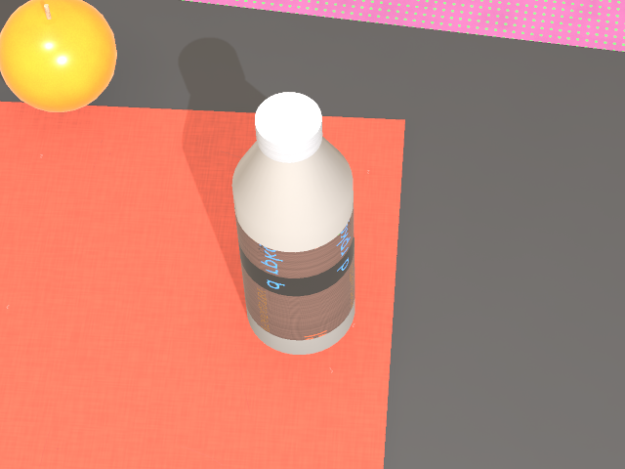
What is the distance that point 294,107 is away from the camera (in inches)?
30.73

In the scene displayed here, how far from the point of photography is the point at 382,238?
0.936 m

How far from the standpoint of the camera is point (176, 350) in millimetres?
901

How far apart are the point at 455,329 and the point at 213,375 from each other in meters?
0.128

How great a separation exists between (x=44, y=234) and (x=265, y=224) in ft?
0.612

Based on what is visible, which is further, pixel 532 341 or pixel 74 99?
pixel 74 99

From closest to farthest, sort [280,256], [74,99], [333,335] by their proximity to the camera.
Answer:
[280,256] → [333,335] → [74,99]

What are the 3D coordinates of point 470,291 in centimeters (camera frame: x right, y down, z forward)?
(8.3, 3.0, 91.8)

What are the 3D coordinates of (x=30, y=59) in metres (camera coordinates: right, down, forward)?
(-0.152, -0.095, 0.943)

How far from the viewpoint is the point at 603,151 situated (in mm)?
965

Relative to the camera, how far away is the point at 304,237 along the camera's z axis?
0.807m

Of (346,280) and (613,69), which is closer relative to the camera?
(346,280)

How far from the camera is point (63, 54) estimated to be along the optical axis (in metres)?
0.943

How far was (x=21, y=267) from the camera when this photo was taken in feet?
3.059

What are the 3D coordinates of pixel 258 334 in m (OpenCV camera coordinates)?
(-0.028, 0.052, 0.901)

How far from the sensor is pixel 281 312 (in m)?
0.864

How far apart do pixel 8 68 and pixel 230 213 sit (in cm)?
14.6

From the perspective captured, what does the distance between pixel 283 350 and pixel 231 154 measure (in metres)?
0.130

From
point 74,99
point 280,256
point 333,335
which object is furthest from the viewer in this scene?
point 74,99

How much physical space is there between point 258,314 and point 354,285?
2.10 inches

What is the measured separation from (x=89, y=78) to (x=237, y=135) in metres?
0.089

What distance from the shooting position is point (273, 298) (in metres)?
0.856
